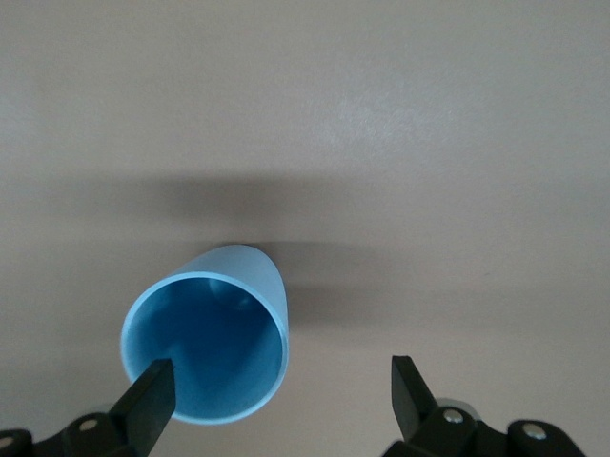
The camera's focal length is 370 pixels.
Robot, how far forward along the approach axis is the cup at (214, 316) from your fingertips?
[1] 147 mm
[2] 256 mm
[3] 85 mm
[3]
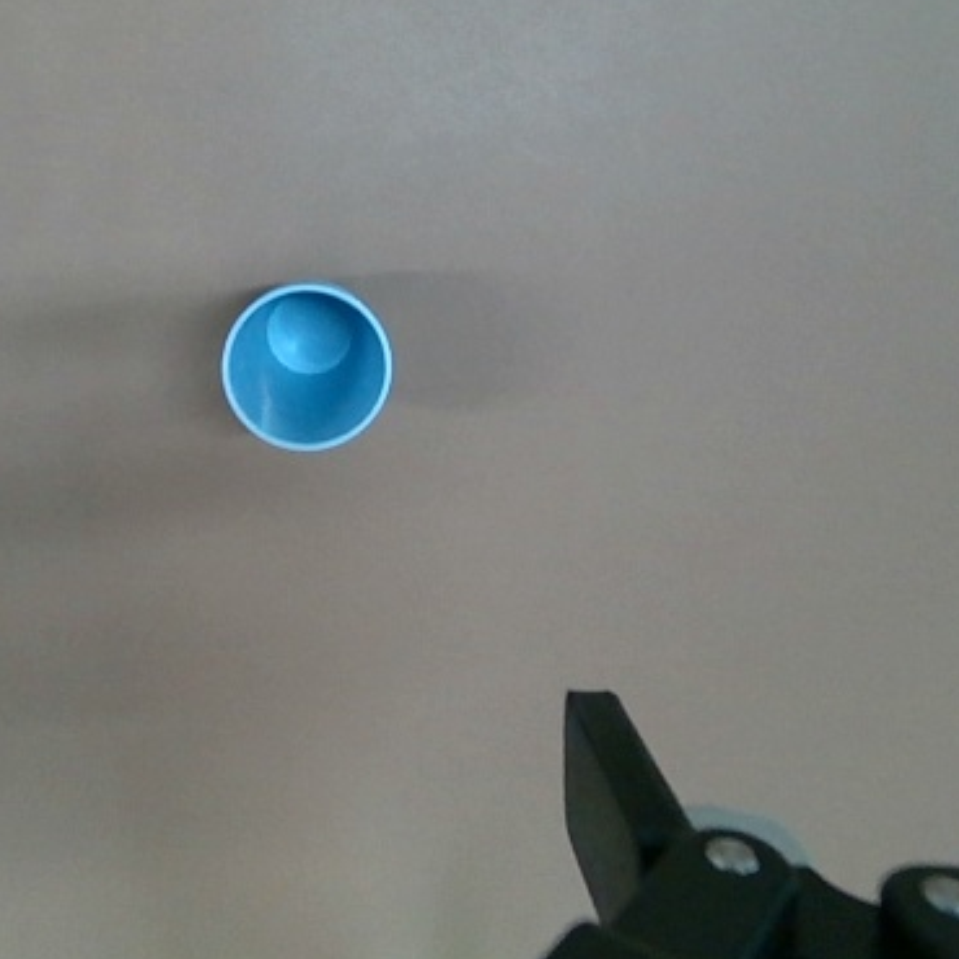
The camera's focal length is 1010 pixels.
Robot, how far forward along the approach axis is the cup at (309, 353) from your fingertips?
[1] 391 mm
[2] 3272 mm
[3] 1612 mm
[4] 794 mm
[1]
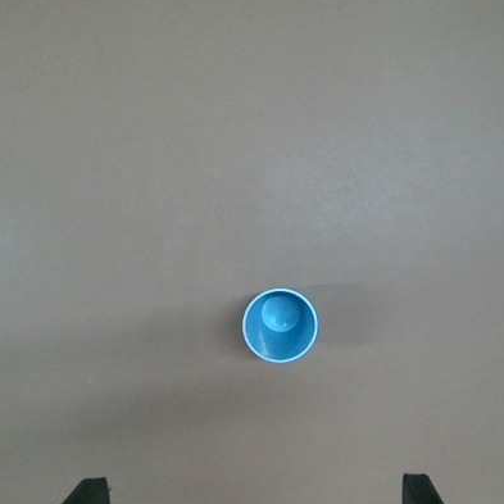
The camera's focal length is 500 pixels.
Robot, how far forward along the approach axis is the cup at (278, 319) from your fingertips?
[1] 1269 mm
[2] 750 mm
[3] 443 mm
[3]
